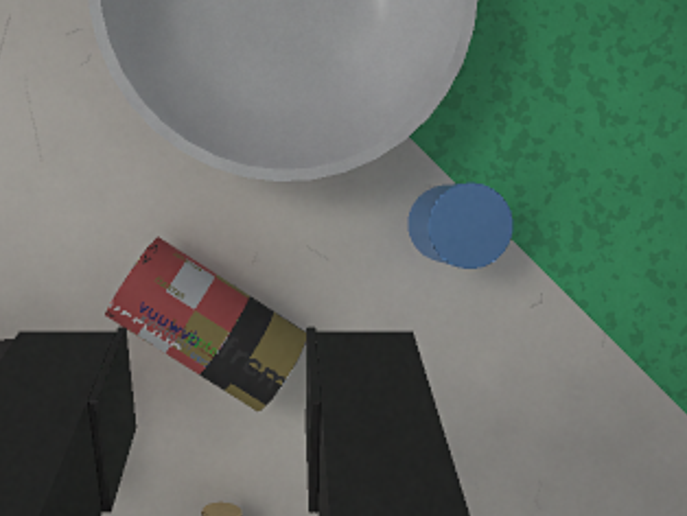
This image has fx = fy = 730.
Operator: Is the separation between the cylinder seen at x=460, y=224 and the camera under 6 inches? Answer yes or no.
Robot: no
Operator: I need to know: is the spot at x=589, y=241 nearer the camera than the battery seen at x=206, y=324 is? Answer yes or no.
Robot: no
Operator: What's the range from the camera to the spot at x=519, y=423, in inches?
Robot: 9.1 inches
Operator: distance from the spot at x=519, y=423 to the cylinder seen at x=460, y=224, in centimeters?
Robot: 7.1 centimeters
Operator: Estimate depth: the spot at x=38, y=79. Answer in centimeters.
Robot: 20.2 centimeters
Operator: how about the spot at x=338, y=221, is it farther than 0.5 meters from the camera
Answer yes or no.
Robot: no
